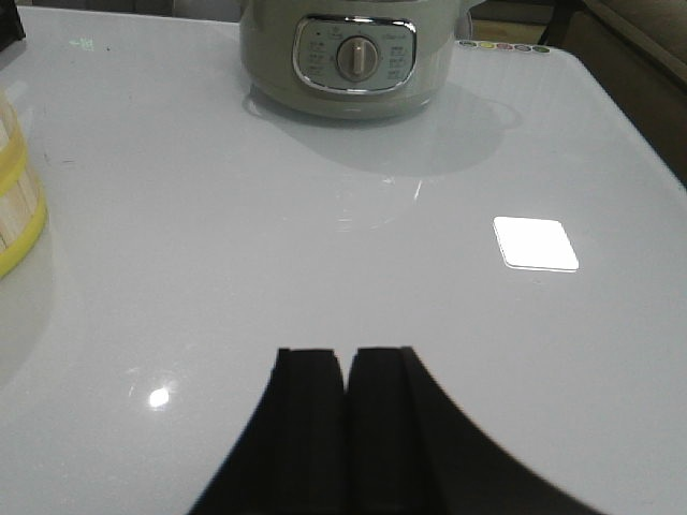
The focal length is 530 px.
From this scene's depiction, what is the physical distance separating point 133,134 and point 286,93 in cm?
16.1

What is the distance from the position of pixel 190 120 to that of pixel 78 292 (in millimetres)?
256

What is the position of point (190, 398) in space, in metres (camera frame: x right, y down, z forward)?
(-0.090, 0.092, 0.320)

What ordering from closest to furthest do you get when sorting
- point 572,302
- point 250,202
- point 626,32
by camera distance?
point 572,302 < point 250,202 < point 626,32

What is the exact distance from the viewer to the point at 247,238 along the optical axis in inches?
17.02

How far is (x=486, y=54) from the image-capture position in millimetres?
784

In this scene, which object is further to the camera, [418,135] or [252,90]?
[252,90]

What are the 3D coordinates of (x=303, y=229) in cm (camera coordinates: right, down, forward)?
(-3.1, -1.4, 44.6)

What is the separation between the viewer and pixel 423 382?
10.3cm

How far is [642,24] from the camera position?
127.4cm

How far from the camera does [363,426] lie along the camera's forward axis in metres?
0.095

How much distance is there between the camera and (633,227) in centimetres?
48.7

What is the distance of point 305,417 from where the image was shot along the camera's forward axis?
92 mm

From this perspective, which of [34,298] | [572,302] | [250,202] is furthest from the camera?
[250,202]

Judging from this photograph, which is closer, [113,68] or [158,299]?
[158,299]

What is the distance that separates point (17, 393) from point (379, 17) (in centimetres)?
41.9

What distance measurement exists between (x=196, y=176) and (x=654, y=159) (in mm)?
490

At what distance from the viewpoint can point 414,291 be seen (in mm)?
399

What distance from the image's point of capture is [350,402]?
10.2cm

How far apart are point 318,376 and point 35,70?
0.673 meters

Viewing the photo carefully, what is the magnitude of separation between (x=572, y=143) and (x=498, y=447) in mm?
589

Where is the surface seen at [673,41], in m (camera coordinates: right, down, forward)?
(0.732, -0.447, 1.168)

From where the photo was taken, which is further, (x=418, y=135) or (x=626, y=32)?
(x=626, y=32)
